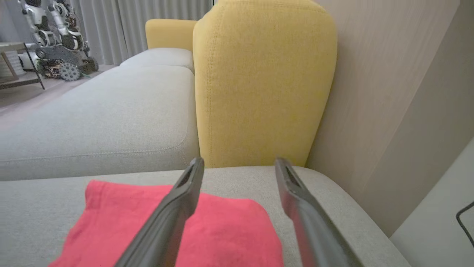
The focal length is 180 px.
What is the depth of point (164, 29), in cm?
219.9
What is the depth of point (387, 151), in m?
0.329
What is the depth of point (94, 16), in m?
2.615
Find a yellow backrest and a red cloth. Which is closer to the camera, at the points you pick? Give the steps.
Yellow backrest: at (265, 40), depth ≈ 33.7 cm
Red cloth: at (229, 239), depth ≈ 16.3 cm
Comparison: 16.3 < 33.7
Closer to the camera: red cloth
